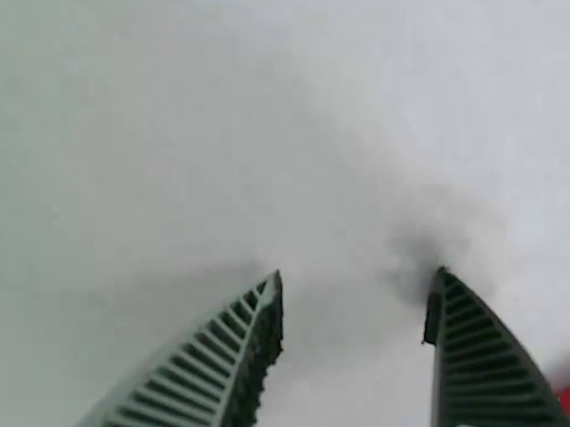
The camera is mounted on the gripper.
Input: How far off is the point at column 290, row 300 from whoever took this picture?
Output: About 13.5 cm.
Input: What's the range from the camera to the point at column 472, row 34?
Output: About 10.8 cm.
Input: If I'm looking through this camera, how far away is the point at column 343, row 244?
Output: About 12.8 cm.
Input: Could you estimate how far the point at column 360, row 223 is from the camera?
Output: About 12.5 cm.
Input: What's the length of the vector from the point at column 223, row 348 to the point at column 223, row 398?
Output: About 1.1 cm.
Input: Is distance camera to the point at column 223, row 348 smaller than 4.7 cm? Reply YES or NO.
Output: NO.
